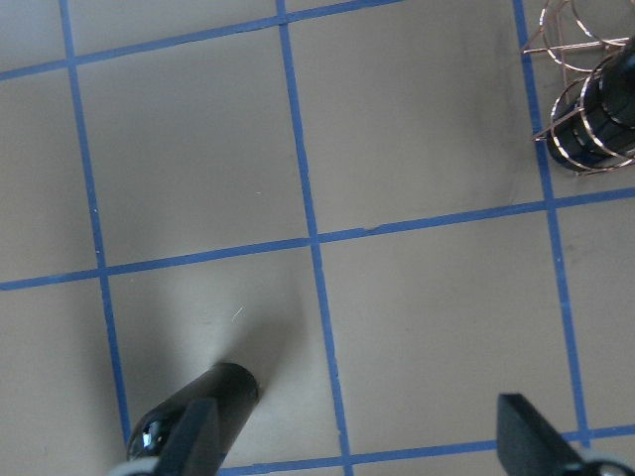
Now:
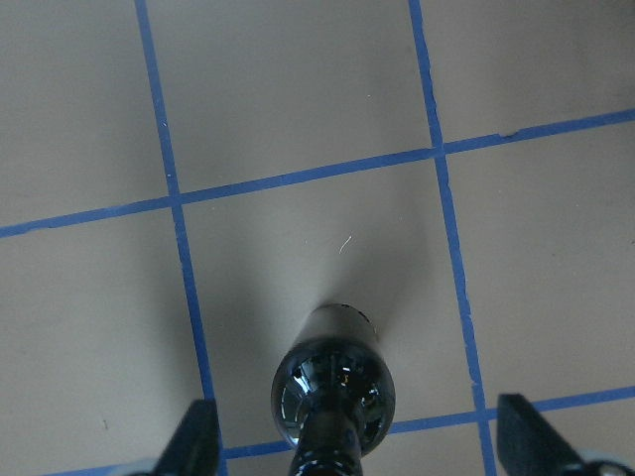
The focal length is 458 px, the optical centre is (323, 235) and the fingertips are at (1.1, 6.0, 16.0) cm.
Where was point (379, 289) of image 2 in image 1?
[263, 351]
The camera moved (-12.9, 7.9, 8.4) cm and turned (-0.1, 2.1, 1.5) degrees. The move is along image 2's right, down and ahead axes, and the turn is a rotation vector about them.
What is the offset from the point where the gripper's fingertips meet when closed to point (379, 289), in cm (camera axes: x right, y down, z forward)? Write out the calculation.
In image 1: (263, 351)
Lens distortion: small
Without the rotation = (263, 351) rotated by (0.1, -2.1, -1.5) degrees = (249, 353)
Disparity in x = 249 − 379 = -130 px
Pixels from centre = 249 − 323 = -74 px
Depth = (focal length × move right − pixels from centre × move ahead) / disparity = (458 × (-12.9) − (-74) × 8.4) / (-130) = (-5908.2 − (-621.6)) / (-130) = -5286.6 / (-130) = 40.7 cm
Right of the camera = (x − centre x) × depth / focal length = (379 − 323) × 40.7 / 458 = 5.0 cm
Down from the camera = (y − centre y) × depth / focal length = (289 − 235) × 40.7 / 458 = 4.8 cm
From the fingertips = (right, down, depth) − fingertips = (5.0, 4.8, 40.7) − (1.1, 6.0, 16.0) = (3.9, -1.2, 24.7) cm
Is that point where the fingertips would close? no
